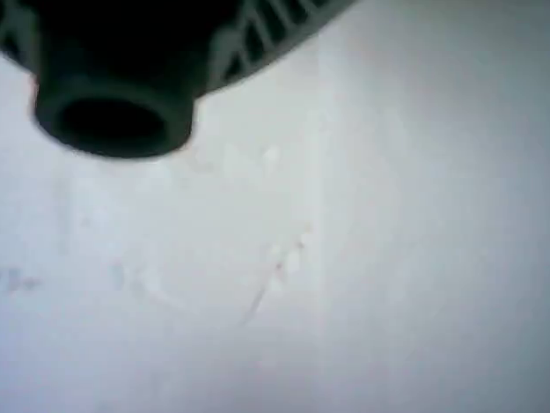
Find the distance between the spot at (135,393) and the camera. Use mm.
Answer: 254
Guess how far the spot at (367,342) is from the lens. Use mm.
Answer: 253
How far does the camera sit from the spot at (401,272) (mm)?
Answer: 241
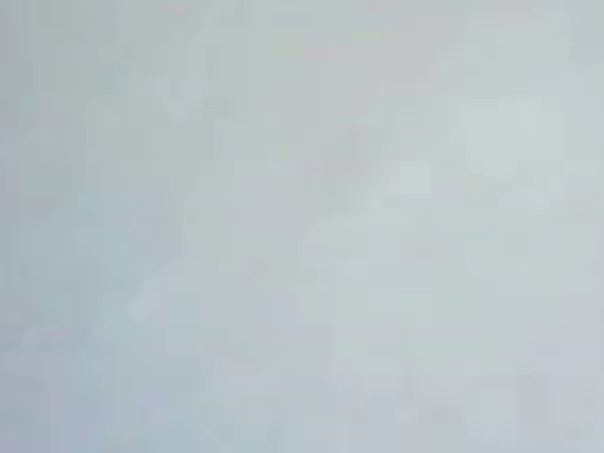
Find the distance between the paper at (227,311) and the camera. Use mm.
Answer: 165
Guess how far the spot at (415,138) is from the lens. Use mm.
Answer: 174
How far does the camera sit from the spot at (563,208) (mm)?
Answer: 174
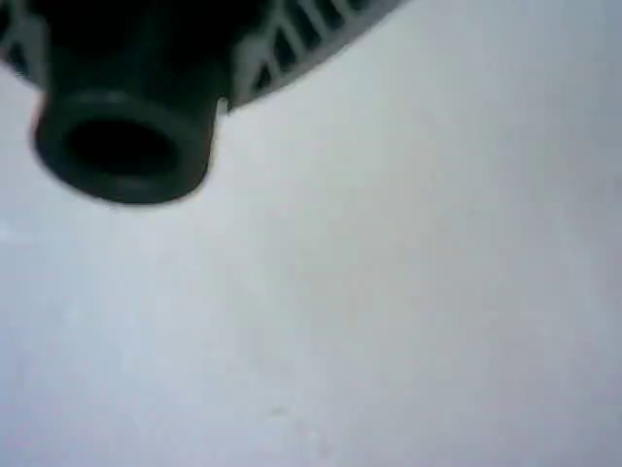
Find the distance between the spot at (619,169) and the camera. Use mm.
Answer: 207
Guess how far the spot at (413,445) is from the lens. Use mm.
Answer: 239
